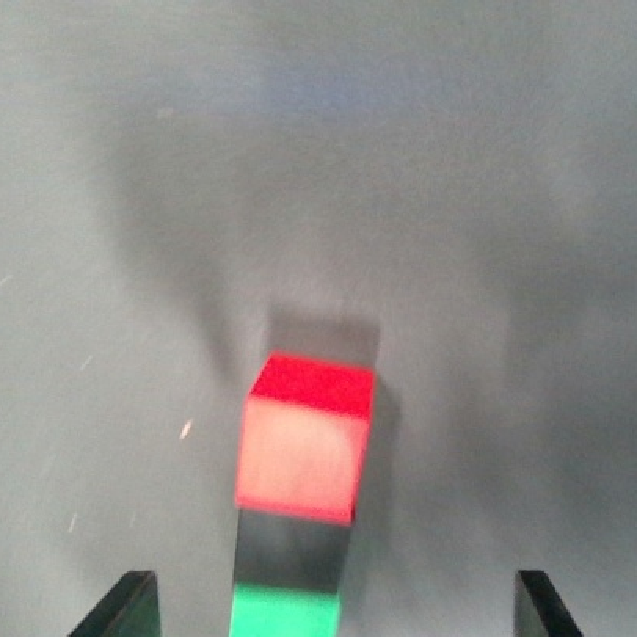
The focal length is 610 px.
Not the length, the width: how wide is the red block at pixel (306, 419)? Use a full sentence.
The physical width of the red block at pixel (306, 419) comes out to 3.2 centimeters.
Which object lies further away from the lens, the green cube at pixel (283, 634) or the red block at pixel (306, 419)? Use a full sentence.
Ranking the green cube at pixel (283, 634) and the red block at pixel (306, 419) by depth, the farther comes out as the green cube.
